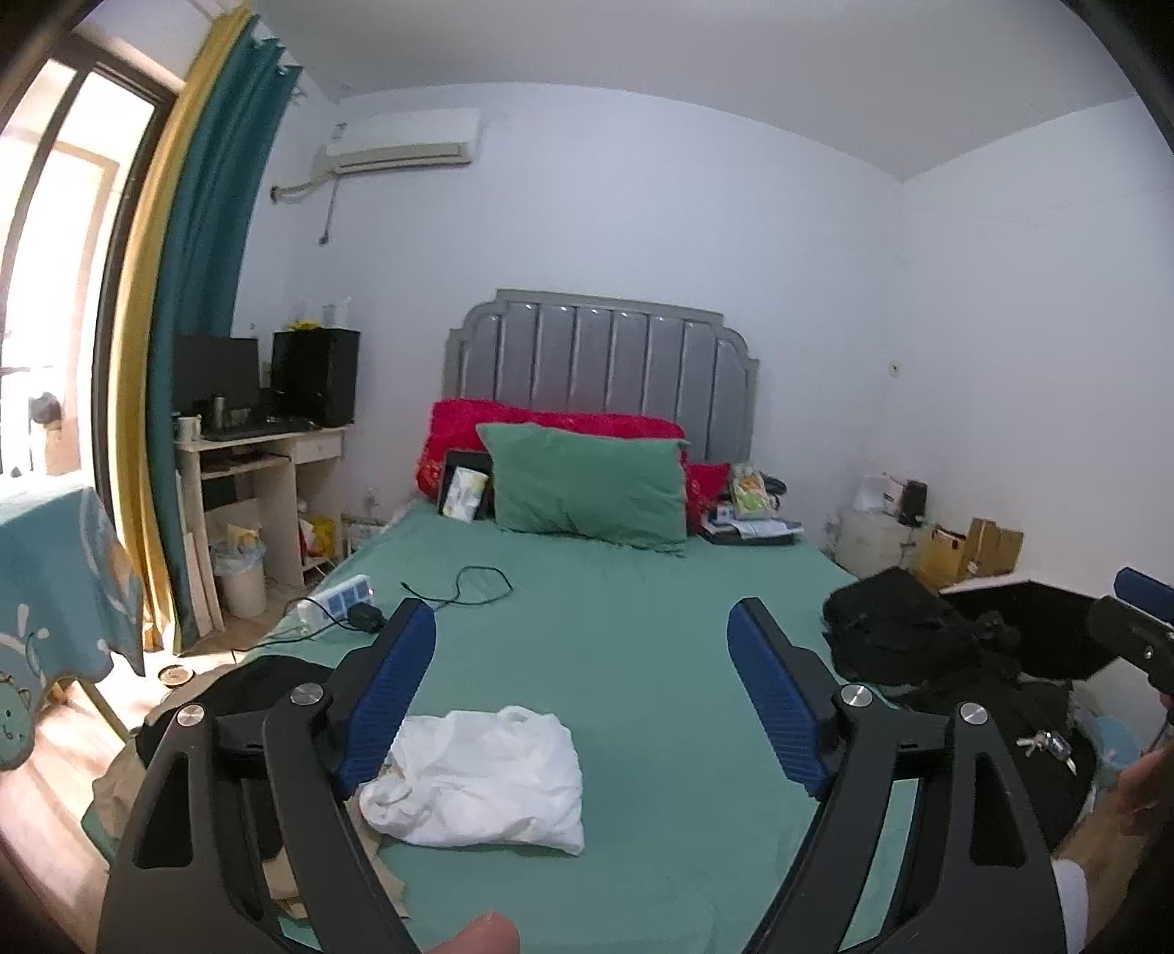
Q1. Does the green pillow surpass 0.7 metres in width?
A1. no

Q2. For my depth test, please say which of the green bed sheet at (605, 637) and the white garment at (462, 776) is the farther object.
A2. The green bed sheet is further away.

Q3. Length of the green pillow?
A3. About 0.618 metres, I think.

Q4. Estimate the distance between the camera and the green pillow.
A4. Close to 1.418 metres.

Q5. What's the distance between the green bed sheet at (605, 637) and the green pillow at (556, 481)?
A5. About 0.649 metres.

